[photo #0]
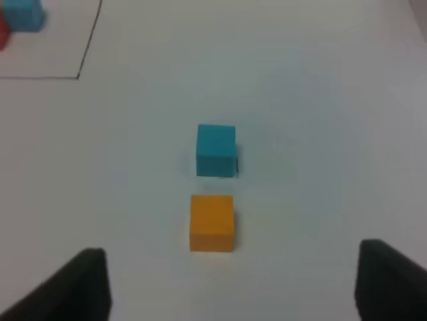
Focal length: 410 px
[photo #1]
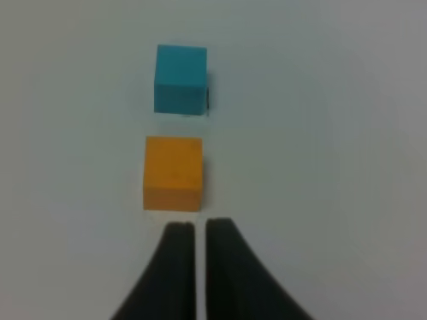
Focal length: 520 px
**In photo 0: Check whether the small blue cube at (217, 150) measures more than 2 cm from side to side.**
yep

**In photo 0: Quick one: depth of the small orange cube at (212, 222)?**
~36.8 cm

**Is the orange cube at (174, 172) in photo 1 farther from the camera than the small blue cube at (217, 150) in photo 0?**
nope

